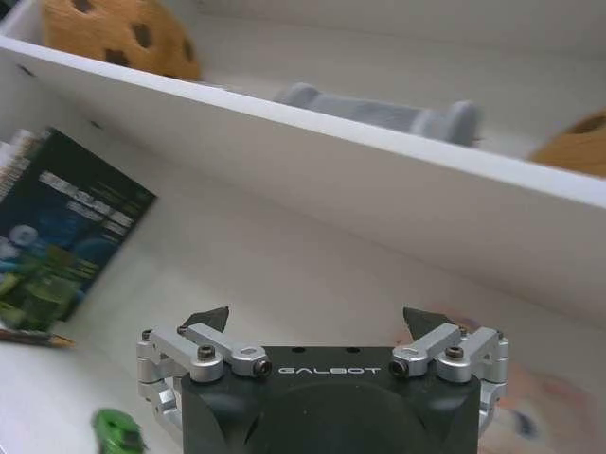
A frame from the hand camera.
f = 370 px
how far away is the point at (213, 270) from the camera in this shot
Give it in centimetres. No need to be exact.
That's 56 cm.

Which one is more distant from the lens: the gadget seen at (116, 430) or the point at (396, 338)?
The point at (396, 338) is further.

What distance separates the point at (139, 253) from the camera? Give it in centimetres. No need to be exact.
Maybe 63 cm.

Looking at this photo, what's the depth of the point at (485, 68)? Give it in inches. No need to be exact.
Around 21 in.

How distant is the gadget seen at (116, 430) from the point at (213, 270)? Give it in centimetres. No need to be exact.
About 26 cm, straight-line.

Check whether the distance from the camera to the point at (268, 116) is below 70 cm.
yes

